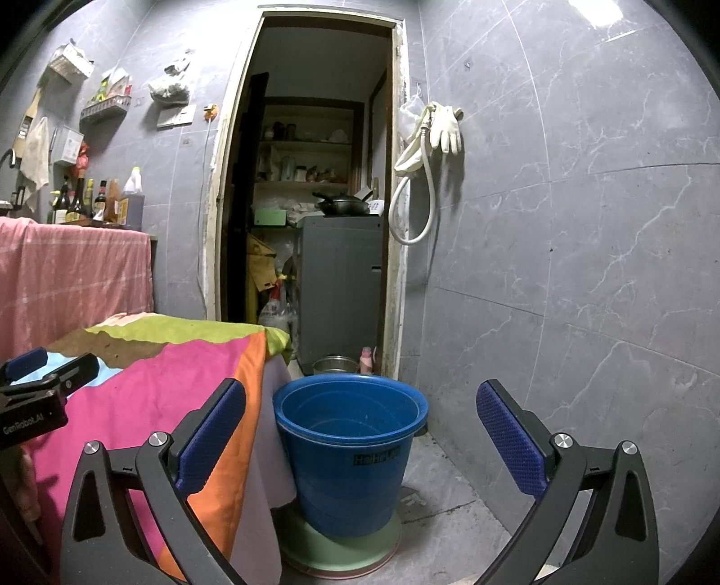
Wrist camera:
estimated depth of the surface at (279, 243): 207.5 cm
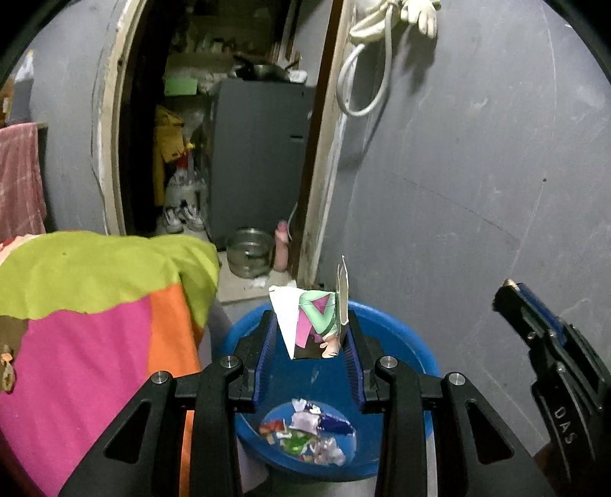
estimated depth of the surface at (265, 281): 103.3 cm
